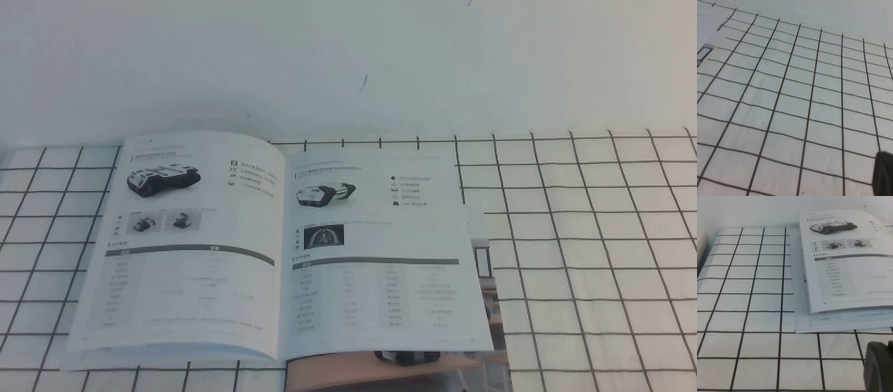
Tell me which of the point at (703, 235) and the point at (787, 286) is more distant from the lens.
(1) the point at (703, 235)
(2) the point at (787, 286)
1
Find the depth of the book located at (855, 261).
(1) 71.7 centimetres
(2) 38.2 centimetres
2
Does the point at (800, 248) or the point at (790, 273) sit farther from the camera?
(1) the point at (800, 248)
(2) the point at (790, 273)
1
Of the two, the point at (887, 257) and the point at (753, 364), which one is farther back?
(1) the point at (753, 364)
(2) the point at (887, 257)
2
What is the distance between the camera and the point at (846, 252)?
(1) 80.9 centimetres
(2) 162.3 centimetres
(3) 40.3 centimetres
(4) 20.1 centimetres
3
